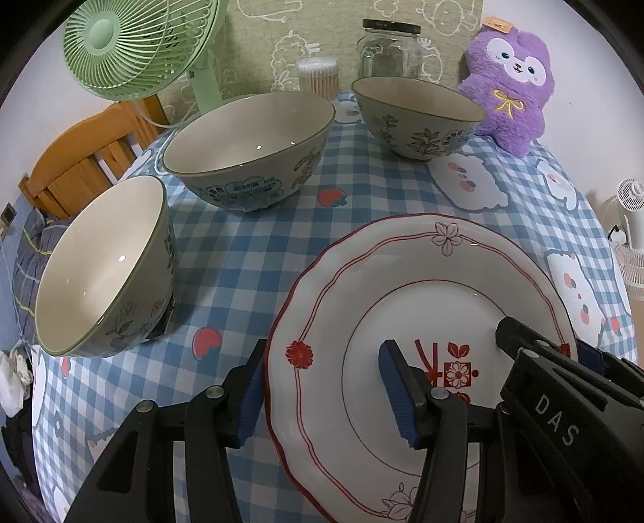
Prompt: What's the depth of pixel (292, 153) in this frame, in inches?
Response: That's 4.7 inches.

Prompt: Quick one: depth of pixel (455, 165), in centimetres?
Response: 21.4 centimetres, roughly.

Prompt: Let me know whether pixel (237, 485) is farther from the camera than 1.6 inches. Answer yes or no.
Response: Yes.

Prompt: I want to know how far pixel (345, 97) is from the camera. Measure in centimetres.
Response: Roughly 30.4 centimetres.

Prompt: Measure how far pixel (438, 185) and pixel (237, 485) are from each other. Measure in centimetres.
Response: About 27.2 centimetres apart.

